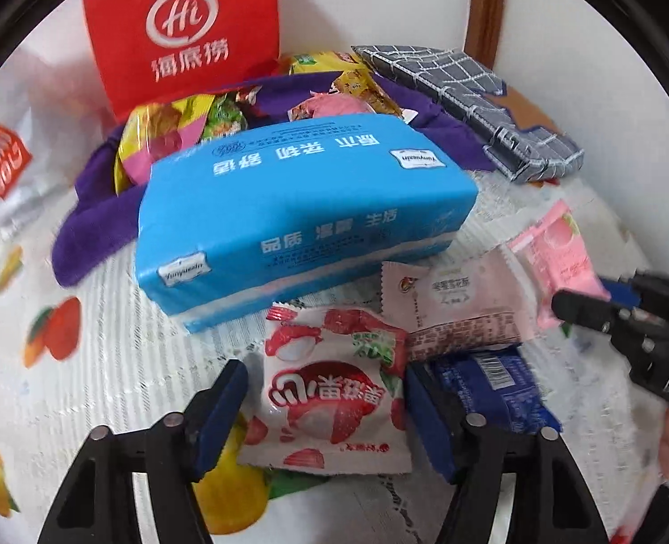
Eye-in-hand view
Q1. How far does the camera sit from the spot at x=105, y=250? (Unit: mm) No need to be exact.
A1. About 148 mm

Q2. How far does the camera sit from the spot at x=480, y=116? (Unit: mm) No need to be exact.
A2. About 220 mm

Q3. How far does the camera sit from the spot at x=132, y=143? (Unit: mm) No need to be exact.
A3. About 151 mm

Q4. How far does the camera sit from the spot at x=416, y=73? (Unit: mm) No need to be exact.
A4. About 256 mm

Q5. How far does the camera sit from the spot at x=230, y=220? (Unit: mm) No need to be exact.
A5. About 93 mm

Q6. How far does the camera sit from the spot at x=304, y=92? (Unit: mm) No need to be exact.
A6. About 296 mm

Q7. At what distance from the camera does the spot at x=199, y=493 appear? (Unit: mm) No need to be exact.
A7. About 78 mm

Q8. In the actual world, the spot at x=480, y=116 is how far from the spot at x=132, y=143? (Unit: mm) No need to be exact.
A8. About 313 mm

